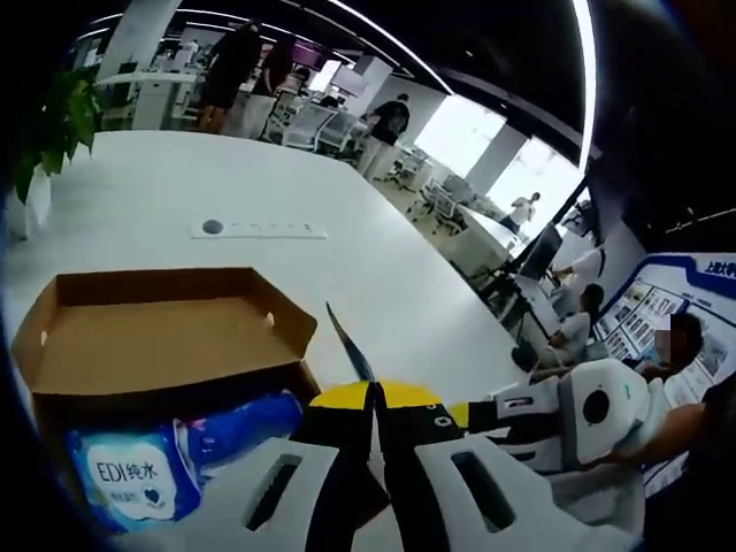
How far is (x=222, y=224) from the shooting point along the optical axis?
37.8 cm

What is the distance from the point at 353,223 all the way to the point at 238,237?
0.332m

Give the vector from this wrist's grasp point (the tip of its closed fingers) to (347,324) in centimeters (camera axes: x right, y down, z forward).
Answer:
(-4.4, 3.2, 25.7)

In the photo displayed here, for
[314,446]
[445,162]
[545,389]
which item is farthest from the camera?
[445,162]

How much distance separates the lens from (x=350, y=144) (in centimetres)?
349.6

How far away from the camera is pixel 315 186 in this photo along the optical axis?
70.4 centimetres

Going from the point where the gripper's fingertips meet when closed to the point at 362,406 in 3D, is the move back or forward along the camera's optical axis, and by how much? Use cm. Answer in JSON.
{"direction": "back", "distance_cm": 4.2}

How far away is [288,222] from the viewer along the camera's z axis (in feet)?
1.624

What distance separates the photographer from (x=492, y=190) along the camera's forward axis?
4500 millimetres

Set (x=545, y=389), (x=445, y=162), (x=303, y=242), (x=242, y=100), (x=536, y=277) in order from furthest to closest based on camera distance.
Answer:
(x=445, y=162), (x=242, y=100), (x=536, y=277), (x=303, y=242), (x=545, y=389)

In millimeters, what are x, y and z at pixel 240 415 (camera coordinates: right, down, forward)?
(-114, 119, 154)

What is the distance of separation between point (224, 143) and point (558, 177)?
5.222 metres

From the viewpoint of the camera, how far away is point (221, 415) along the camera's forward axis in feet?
0.482

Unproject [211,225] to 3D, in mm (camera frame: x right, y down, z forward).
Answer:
(-300, -86, 360)

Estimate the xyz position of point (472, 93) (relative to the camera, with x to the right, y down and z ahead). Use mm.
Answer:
(2220, -4180, 4193)

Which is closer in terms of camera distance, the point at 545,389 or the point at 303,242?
the point at 545,389

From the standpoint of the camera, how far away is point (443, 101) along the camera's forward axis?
4734 mm

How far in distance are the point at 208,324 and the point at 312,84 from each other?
5041 millimetres

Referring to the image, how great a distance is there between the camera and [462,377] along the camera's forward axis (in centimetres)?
42.2

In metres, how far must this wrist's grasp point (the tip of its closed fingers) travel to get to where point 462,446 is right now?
0.077

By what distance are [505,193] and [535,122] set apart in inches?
72.14

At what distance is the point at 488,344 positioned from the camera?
0.563 meters

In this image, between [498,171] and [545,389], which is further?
[498,171]

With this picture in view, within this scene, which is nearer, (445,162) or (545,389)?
(545,389)

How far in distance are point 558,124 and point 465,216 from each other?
2927 millimetres

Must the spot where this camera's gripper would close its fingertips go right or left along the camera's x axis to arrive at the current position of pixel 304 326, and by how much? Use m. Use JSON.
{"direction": "left", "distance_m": 0.063}

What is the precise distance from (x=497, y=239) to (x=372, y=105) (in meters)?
5.560
